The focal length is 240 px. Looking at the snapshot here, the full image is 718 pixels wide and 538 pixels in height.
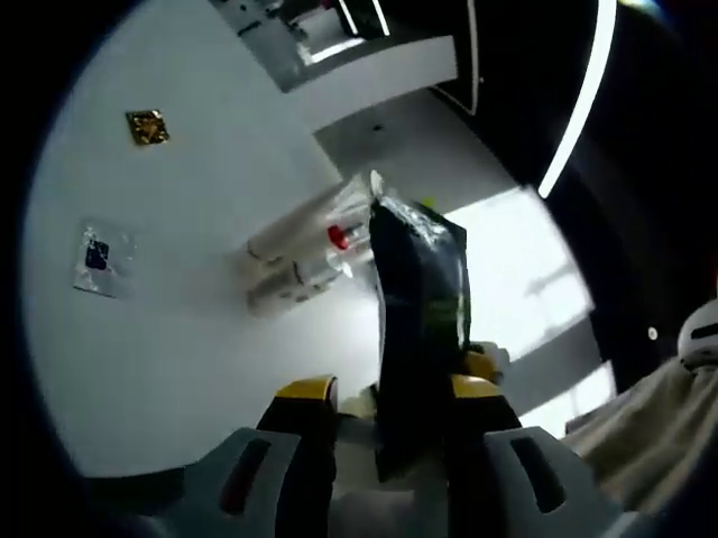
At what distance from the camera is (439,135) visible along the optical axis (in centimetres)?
262.7

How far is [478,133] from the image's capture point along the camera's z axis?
8.273 feet

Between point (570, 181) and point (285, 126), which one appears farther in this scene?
point (570, 181)

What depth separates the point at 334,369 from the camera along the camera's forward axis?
0.383 metres

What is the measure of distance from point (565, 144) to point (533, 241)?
1.110 metres

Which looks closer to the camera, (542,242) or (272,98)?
(272,98)

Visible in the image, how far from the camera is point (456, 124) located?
8.558ft

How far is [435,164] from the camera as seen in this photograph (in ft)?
8.427

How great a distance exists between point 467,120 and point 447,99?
552 mm

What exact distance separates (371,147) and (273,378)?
10.133 feet

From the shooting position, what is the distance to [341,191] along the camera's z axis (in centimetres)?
22.7

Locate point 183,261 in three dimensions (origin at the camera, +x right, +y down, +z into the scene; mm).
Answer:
(-196, -14, 174)

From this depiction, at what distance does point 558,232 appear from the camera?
2059mm

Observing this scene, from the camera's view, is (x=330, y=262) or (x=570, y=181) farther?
(x=570, y=181)

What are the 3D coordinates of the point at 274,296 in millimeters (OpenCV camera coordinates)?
(-124, 24, 255)

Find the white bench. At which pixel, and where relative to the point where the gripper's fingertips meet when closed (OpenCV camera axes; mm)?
[203, 335], offset (-164, 6, 47)

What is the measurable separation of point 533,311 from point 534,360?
0.497 m

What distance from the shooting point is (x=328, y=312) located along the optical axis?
1.518 ft

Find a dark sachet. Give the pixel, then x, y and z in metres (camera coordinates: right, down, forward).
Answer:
(420, 326), at (0.019, 0.026, 0.117)
